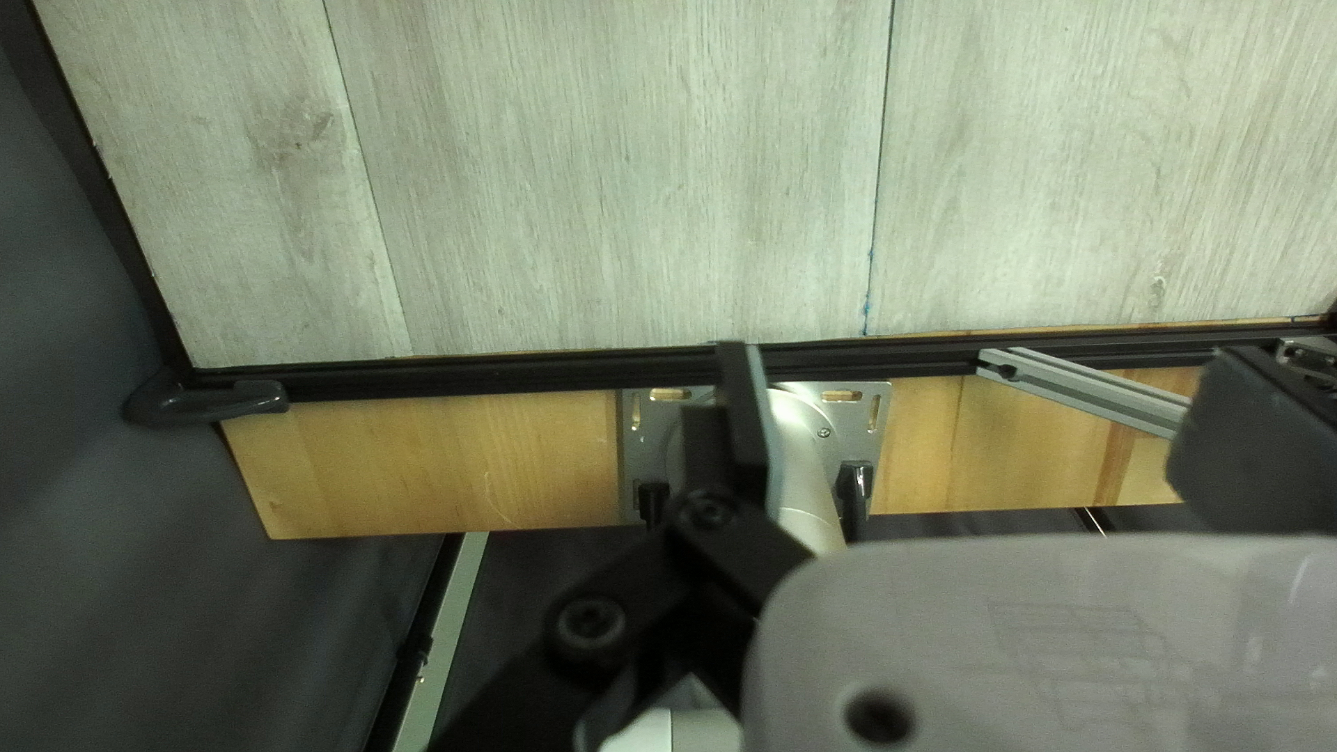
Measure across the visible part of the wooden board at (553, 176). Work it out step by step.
Actual size ≈ 30.4 cm
Opposite edges: (371, 176), (875, 176)
Apparent size = 875 − 371 = 504 px
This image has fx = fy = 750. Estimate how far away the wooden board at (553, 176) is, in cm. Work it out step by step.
Depth = focal length × actual size ÷ apparent size = 750 × 30.4 ÷ 504 = 45.2 cm
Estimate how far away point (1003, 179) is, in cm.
45.1
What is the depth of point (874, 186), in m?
0.45
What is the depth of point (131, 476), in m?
0.49
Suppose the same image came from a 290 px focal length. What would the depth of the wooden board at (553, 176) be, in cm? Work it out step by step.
Depth = focal length × actual size ÷ apparent size = 290 × 30.4 ÷ 504 = 17.5 cm
